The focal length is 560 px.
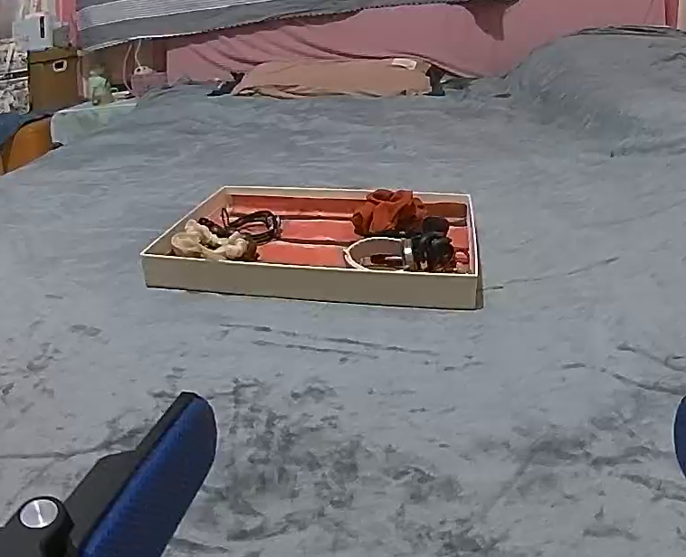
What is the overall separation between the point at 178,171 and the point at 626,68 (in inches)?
52.79

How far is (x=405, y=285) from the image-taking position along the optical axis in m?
0.494

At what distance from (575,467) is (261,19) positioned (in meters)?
2.015

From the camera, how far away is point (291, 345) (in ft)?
1.460

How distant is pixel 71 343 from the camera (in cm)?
45.0

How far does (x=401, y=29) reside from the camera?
75.81 inches

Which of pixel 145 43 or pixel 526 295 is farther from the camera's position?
pixel 145 43

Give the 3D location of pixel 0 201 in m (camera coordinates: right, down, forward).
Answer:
(-0.600, -0.119, 0.832)

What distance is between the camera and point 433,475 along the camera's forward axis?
31.4 centimetres

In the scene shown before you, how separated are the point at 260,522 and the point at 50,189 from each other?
31.92 inches

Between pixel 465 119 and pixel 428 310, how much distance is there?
0.966 metres

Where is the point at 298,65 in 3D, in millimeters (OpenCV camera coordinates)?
(-178, -756, 1908)

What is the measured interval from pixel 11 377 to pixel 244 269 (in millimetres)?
239

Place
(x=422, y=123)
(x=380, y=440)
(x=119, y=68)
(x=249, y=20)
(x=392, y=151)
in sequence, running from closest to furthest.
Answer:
1. (x=380, y=440)
2. (x=392, y=151)
3. (x=422, y=123)
4. (x=249, y=20)
5. (x=119, y=68)

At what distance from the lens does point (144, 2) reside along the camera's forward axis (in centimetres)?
194.2

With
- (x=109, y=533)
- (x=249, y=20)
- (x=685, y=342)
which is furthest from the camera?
(x=249, y=20)

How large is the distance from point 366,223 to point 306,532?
1.378ft

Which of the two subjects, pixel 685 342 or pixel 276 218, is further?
pixel 276 218

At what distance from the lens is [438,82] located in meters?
1.904

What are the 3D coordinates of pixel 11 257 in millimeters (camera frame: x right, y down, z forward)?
(-426, -19, 623)

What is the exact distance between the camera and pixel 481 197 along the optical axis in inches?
30.96

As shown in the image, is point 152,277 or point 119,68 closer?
point 152,277

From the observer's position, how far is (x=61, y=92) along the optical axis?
2170 mm
